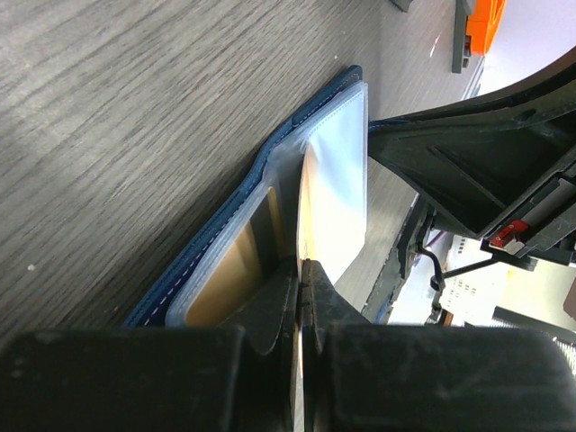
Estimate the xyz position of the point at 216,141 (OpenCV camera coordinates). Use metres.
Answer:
(-0.021, -0.022, 0.116)

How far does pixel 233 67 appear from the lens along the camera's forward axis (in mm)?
113

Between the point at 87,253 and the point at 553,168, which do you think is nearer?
the point at 87,253

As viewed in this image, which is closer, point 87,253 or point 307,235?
point 87,253

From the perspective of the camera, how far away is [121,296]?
0.10 meters

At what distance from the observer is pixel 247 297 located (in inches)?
5.41

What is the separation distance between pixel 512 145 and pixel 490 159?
12mm

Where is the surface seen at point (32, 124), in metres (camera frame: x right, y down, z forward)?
(-0.046, -0.016, 0.072)

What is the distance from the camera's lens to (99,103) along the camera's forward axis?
82 mm

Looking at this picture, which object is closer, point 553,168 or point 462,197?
point 553,168

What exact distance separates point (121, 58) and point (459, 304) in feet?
3.02

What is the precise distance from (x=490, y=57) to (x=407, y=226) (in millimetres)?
376

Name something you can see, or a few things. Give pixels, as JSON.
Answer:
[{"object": "clear sleeves", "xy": [337, 171]}]

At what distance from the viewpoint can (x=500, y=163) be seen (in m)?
0.19

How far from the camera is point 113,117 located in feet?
0.28

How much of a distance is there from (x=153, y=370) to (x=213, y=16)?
0.10 meters

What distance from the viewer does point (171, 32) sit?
0.301 feet

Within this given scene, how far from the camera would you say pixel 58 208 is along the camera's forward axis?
3.15 inches
